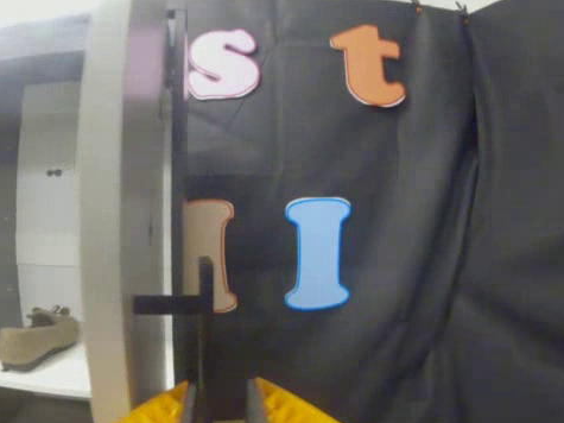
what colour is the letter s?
The s is pale pink.
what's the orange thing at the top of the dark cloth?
It's a cutout of the letter t.
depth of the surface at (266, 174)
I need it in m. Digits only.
0.866
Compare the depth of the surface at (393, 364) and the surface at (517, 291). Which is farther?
surface at (393, 364)
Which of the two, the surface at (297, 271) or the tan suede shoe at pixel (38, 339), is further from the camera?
surface at (297, 271)
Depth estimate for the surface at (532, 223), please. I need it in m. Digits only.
0.724
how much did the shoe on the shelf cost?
can't tell from the photo
